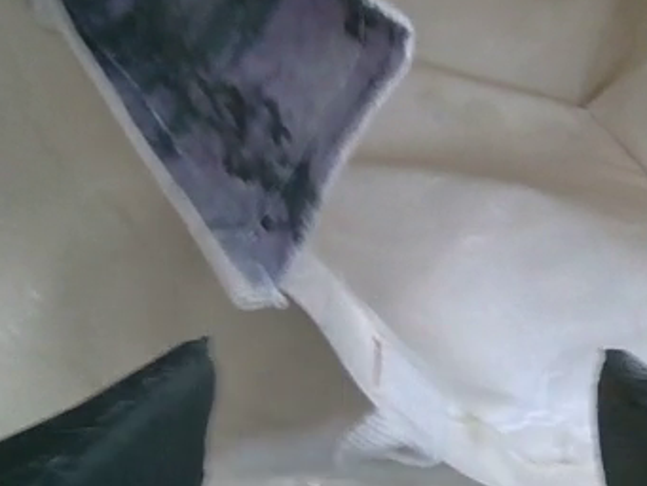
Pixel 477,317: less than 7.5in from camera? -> nope
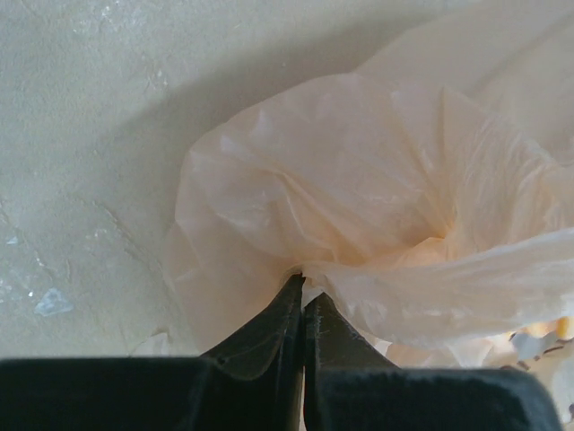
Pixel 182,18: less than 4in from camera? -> nope
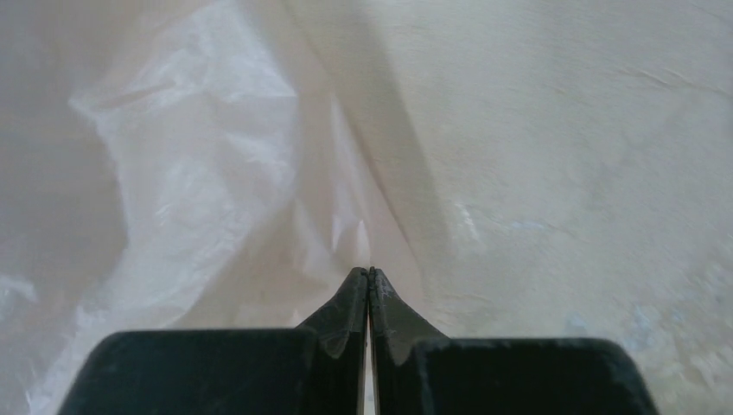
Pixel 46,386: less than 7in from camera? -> nope
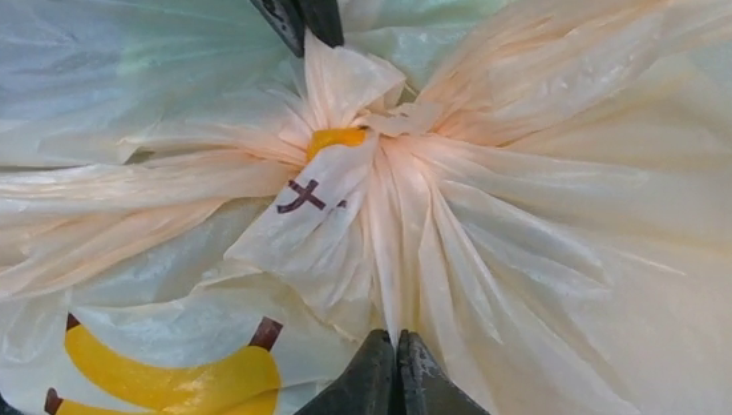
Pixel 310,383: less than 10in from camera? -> yep
